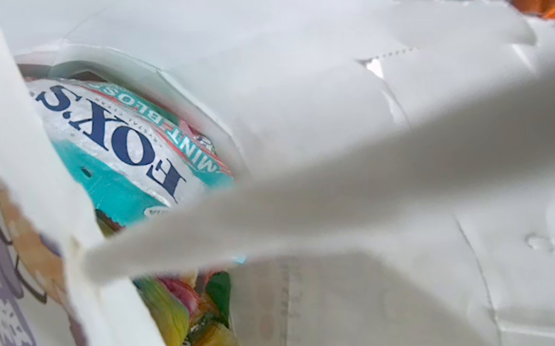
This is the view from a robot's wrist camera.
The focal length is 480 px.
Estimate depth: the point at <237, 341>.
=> Roughly 12.4 inches
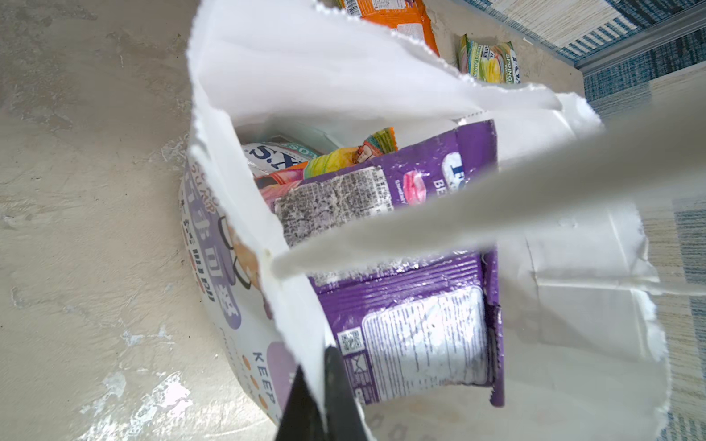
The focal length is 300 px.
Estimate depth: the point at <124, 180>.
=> Roughly 10.2 inches
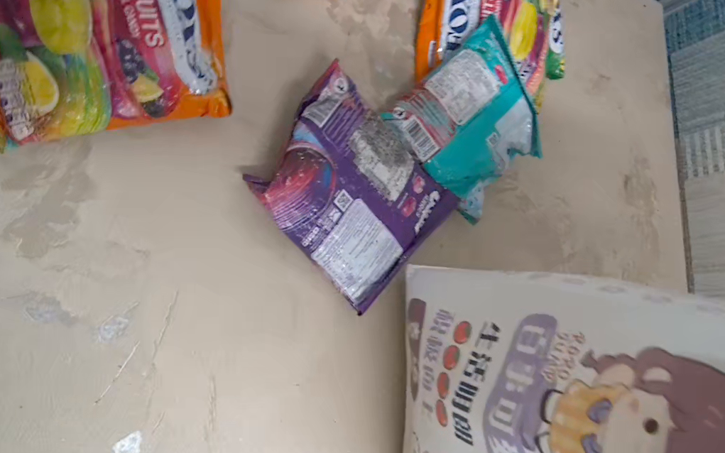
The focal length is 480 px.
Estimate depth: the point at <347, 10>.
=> Roughly 16.9 inches
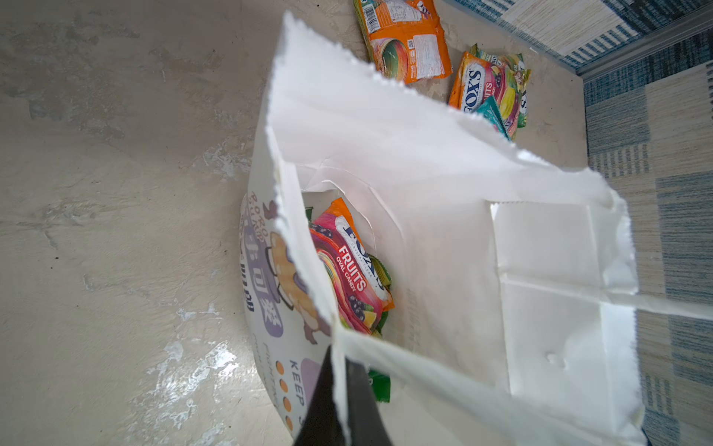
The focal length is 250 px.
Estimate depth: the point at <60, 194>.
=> Roughly 9.3 inches
